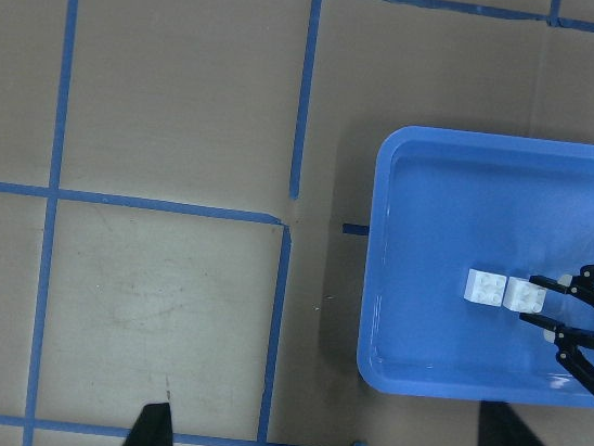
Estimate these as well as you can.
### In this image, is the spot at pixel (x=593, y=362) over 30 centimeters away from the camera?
yes

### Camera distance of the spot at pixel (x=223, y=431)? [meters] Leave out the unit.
0.529

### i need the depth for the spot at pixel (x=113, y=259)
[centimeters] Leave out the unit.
51.4

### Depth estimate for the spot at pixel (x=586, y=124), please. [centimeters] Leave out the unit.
53.5

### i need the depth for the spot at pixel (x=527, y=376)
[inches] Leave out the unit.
21.2

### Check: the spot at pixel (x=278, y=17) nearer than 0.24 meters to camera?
no

